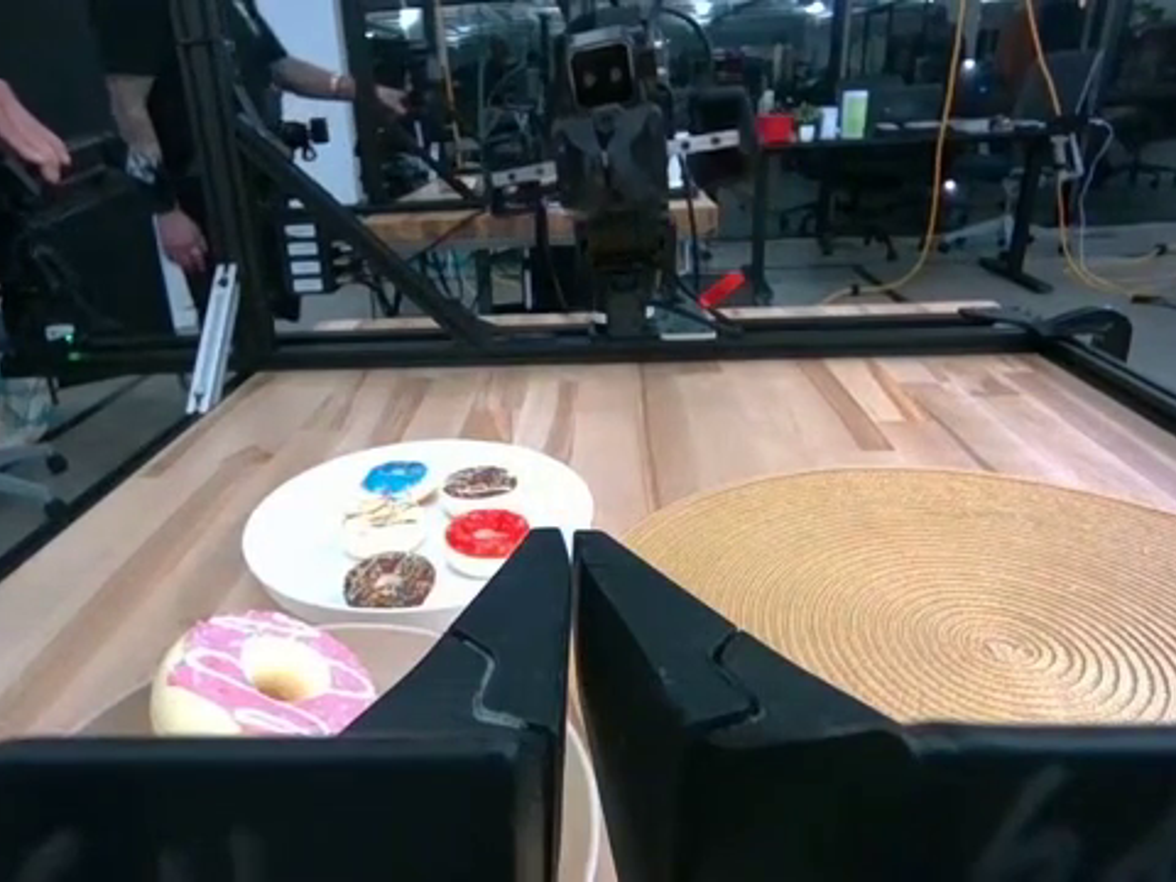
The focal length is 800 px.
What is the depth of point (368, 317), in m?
0.907
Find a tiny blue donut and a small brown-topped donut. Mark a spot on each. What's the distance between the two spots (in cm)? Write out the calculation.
Tiny blue donut: pixel (398, 476), depth ≈ 49.7 cm
Small brown-topped donut: pixel (393, 576), depth ≈ 39.9 cm
Difference in the image plane ≈ 4.7 cm
Depth difference = 49.7 - 39.9 = 9.8 cm
Distance = √(difference in the image plane² + depth difference²) = √(4.7² + 9.8²) = 10.9 cm
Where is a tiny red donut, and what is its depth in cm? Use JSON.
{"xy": [486, 535], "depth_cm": 42.8}
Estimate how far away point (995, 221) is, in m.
4.057
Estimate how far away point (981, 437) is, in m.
0.551
